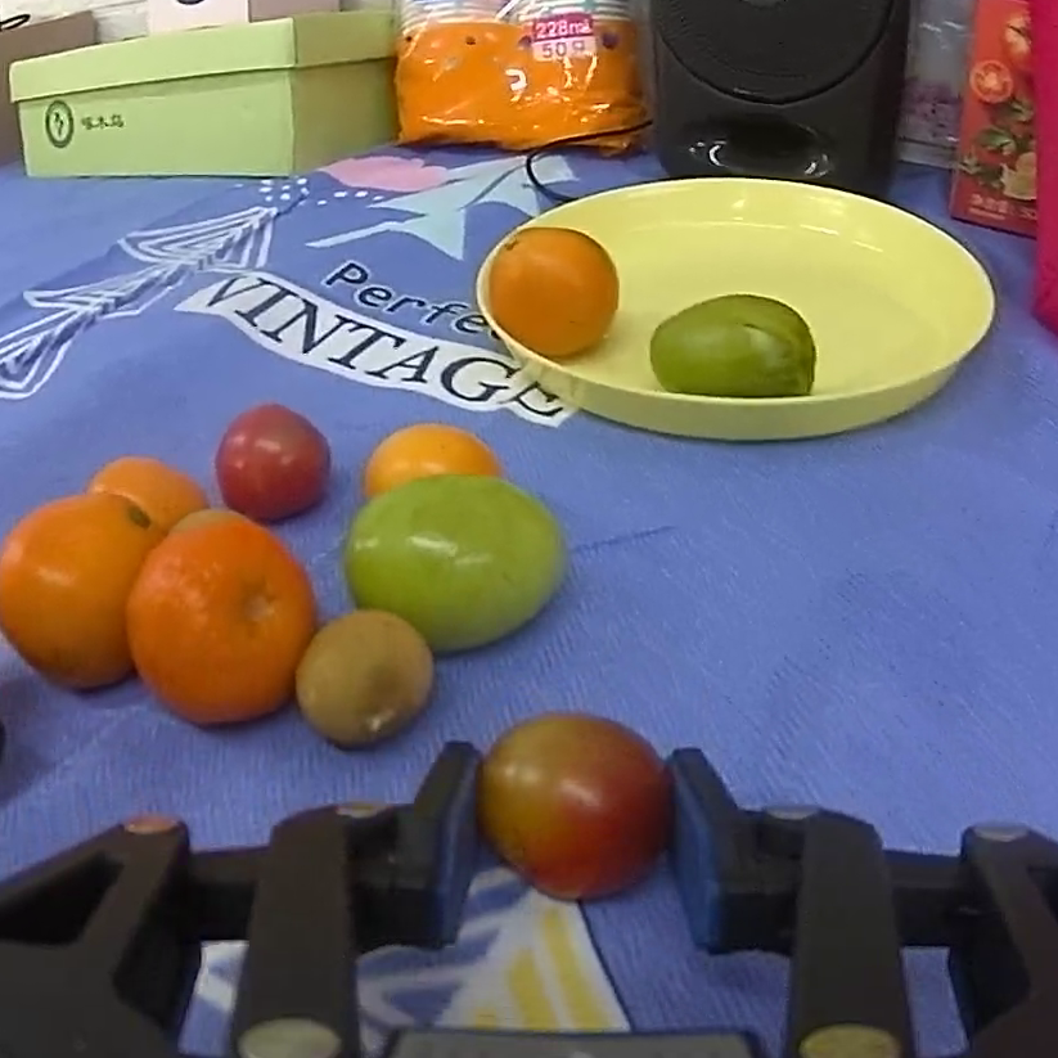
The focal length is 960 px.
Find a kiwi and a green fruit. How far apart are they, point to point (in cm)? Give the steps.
Kiwi: at (368, 674), depth ≈ 18.9 cm
Green fruit: at (739, 342), depth ≈ 28.7 cm
Offset across the image ≈ 12.7 cm
Depth offset = 28.7 - 18.9 = 9.8 cm
Distance = √(offset across the image² + depth offset²) = √(12.7² + 9.8²) = 16.0 cm
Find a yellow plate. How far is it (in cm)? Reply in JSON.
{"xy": [896, 302], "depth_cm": 36.8}
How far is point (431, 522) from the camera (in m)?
0.209
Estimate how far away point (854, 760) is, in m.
0.195
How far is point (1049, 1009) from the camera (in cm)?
5.6
